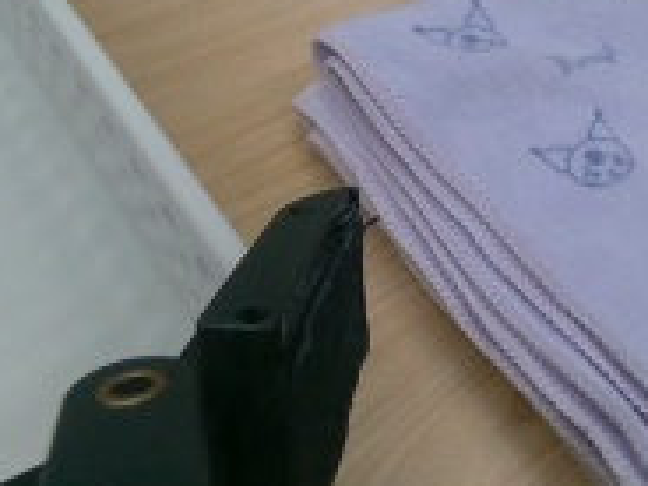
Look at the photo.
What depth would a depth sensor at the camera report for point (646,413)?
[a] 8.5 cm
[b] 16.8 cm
[b] 16.8 cm
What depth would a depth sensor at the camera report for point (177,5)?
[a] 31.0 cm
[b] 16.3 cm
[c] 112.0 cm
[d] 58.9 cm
[a] 31.0 cm
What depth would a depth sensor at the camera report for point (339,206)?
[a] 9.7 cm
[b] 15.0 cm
[a] 9.7 cm
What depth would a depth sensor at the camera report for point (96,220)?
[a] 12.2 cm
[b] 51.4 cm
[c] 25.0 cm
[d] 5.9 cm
[c] 25.0 cm
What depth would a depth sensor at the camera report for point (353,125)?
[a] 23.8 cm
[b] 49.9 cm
[a] 23.8 cm
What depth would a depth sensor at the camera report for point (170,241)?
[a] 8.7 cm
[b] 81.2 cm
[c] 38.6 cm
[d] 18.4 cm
[d] 18.4 cm
